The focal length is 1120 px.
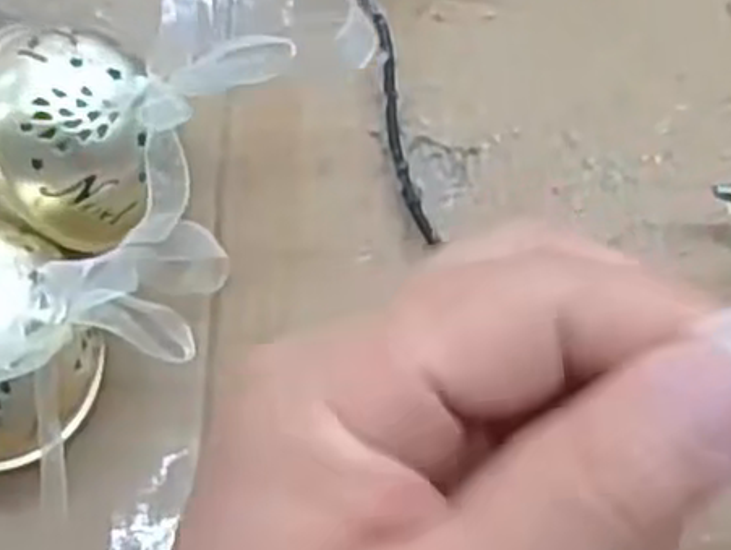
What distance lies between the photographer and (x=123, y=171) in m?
0.281

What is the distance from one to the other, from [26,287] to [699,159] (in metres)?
0.192

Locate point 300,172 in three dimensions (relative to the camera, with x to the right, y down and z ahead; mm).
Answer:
(-19, -30, 328)

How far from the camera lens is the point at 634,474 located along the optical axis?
135mm

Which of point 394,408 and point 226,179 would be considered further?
point 226,179

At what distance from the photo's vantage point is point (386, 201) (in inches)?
12.69

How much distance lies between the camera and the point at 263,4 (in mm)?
350

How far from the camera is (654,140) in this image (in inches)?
12.97

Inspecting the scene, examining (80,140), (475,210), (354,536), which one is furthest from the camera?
(475,210)

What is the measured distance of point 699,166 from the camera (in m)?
0.326

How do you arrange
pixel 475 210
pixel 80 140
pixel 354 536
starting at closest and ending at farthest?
pixel 354 536 → pixel 80 140 → pixel 475 210

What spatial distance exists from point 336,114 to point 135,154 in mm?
73

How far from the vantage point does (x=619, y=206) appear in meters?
0.320

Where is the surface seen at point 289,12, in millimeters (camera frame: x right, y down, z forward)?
(-24, -82, 350)

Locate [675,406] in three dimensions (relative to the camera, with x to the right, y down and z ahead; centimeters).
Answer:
(3.8, 1.6, 13.8)

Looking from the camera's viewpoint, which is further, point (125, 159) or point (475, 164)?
point (475, 164)

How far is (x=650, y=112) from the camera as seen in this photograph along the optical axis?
0.334m

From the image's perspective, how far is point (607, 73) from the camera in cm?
34.0

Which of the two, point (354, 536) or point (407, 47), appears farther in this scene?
point (407, 47)

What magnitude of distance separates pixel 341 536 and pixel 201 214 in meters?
0.192

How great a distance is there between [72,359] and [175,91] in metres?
0.071

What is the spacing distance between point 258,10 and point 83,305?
5.19 inches

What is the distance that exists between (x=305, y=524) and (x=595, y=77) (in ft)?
0.762
